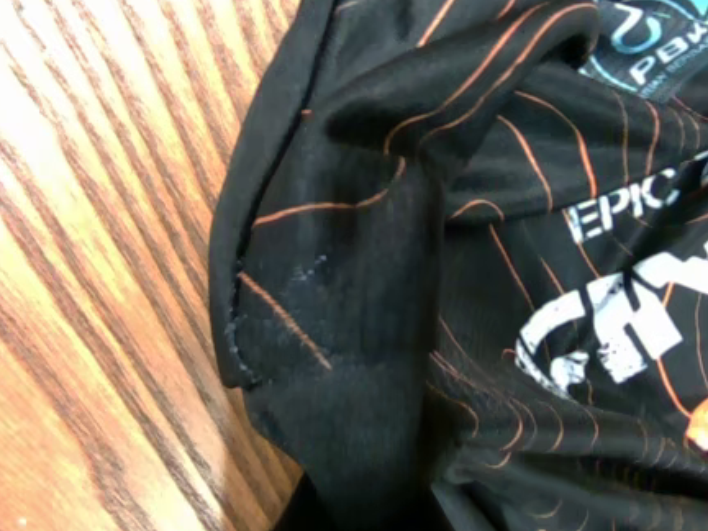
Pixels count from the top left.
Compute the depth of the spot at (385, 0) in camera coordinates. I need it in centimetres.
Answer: approx. 11.2 cm
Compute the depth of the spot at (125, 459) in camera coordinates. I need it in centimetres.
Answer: approx. 15.0 cm
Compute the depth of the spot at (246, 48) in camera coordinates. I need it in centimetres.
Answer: approx. 11.6 cm
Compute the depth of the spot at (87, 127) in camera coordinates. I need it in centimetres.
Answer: approx. 11.7 cm
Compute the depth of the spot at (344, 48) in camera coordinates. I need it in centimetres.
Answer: approx. 11.5 cm
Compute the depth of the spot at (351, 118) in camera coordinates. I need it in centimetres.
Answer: approx. 11.0 cm
